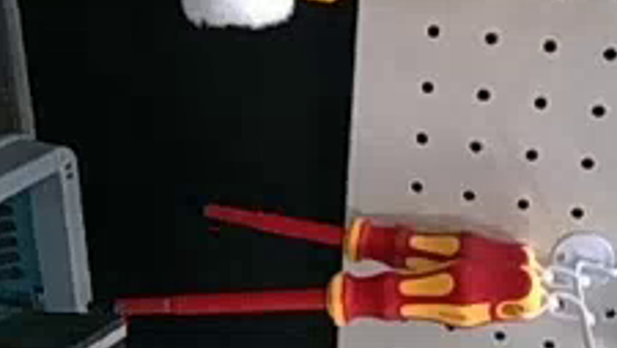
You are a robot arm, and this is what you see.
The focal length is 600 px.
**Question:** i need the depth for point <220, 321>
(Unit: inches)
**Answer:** roughly 18.1 inches

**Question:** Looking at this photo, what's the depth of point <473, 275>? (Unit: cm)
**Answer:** roughly 27.1 centimeters

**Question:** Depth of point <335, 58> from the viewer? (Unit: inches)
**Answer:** roughly 13.5 inches

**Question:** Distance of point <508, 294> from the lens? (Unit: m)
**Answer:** roughly 0.266 meters

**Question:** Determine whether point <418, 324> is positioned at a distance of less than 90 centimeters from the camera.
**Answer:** yes

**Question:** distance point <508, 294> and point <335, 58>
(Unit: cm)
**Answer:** roughly 16.2 centimeters

